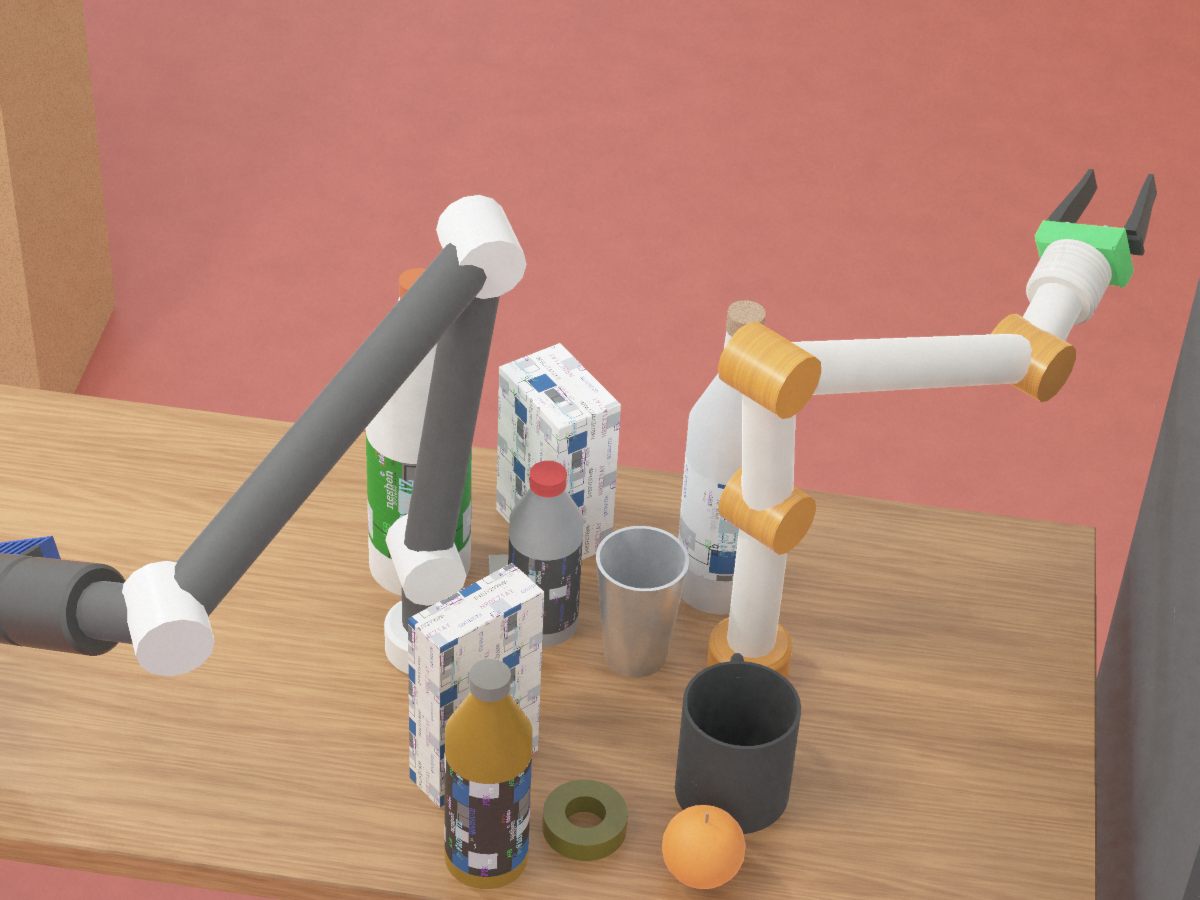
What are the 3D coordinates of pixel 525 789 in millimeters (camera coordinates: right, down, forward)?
(-55, 253, 1864)

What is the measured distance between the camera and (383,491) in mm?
2076

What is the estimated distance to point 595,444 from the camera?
2.103 m

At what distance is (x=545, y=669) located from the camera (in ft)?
6.856

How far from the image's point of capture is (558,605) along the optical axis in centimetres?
208.0

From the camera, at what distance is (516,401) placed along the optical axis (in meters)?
2.116

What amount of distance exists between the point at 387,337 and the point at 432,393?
14.5 centimetres

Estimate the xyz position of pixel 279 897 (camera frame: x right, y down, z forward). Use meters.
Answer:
(-0.247, 0.345, 1.934)

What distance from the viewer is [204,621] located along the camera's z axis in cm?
166.0

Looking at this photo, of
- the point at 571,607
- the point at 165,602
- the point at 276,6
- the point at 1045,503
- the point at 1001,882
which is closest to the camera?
the point at 165,602

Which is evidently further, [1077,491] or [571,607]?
[1077,491]

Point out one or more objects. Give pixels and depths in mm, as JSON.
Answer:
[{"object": "bottle", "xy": [550, 547], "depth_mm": 2032}]

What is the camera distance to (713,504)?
2064mm

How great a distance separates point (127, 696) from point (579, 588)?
38.2cm

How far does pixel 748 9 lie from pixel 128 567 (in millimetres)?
2494

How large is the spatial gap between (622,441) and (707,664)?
145.2 cm

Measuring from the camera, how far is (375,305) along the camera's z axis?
12.259 ft
